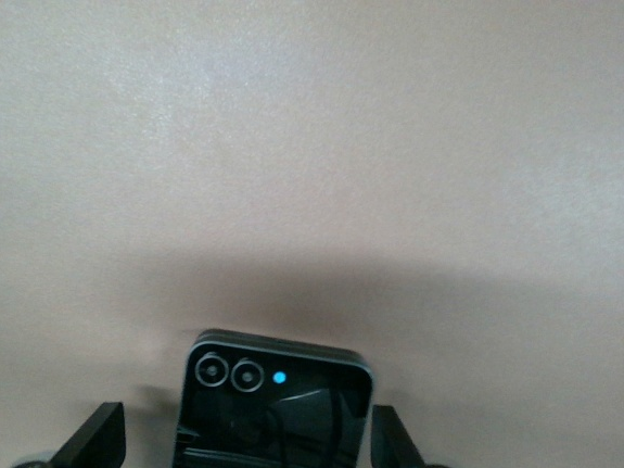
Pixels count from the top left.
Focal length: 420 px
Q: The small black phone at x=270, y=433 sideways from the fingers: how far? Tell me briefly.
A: From here, 0.8 centimeters right.
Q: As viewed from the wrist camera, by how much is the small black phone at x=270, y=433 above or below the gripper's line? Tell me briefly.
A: Just 0.3 centimeters down.
